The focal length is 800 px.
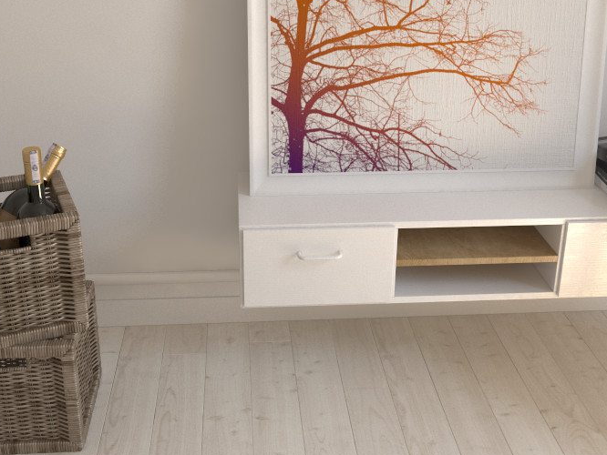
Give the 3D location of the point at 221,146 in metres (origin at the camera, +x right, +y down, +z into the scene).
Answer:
(-0.21, -0.21, 2.05)

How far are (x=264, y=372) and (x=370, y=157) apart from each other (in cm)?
60

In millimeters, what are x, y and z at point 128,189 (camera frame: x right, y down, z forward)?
(-455, -99, 2080)

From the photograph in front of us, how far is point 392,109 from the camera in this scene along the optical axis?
1909 millimetres

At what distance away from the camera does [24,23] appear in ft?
6.14

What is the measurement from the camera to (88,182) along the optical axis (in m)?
2.06

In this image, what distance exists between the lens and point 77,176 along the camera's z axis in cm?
205

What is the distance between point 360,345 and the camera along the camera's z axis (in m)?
2.17

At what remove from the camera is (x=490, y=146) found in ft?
6.43

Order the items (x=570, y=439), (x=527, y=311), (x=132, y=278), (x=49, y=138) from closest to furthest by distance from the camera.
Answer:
(x=570, y=439) < (x=49, y=138) < (x=132, y=278) < (x=527, y=311)

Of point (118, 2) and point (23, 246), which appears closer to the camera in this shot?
point (23, 246)

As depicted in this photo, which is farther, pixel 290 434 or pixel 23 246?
pixel 290 434

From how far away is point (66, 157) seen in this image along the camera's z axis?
2.03m

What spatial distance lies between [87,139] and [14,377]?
2.02ft

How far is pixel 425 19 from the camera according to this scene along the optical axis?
1.84m

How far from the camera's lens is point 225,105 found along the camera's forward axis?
2004 mm

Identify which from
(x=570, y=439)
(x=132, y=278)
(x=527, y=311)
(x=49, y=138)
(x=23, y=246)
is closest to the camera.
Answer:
(x=23, y=246)

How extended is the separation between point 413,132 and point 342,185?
214 mm

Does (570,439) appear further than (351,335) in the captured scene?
No

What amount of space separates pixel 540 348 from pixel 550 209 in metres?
0.46

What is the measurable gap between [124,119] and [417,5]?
776 mm

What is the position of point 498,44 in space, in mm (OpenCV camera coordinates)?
(461, -435, 1878)

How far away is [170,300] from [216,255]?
180mm
